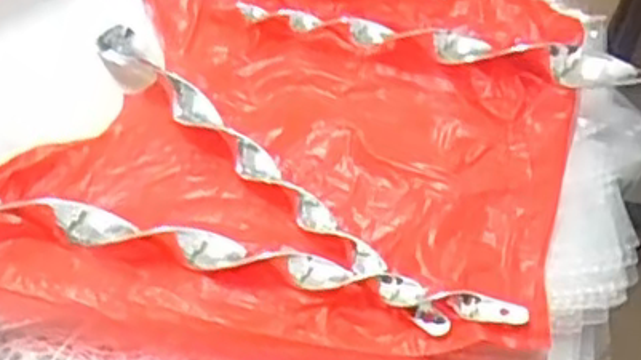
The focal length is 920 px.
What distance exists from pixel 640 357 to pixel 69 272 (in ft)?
3.277

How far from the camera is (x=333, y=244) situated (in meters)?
0.404

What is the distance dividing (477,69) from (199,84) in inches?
6.17

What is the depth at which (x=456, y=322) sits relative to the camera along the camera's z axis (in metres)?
0.365

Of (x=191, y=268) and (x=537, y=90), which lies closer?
(x=191, y=268)

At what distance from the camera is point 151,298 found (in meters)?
0.385

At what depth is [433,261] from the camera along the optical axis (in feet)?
1.277

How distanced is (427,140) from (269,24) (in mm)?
149

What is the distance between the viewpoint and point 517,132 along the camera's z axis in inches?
17.32

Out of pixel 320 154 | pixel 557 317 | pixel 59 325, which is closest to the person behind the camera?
pixel 557 317

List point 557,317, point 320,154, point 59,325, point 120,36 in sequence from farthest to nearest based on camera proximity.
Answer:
point 120,36 > point 320,154 > point 59,325 > point 557,317

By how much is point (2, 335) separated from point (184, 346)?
0.086m

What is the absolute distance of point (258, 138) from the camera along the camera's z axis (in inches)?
18.65

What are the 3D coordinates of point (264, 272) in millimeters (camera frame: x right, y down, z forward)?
(-24, 40, 396)

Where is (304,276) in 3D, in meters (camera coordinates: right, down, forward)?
(-0.007, 0.041, 0.389)

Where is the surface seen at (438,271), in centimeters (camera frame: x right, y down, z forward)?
(5.0, 3.9, 38.6)

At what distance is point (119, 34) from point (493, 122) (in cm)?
21.7

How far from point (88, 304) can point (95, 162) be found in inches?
4.06

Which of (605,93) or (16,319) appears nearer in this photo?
(16,319)

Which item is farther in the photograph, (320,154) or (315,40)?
(315,40)

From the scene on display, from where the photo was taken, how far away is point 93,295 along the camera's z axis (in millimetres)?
389

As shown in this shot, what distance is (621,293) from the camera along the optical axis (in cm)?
36.6

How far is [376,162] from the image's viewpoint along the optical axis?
0.440 metres
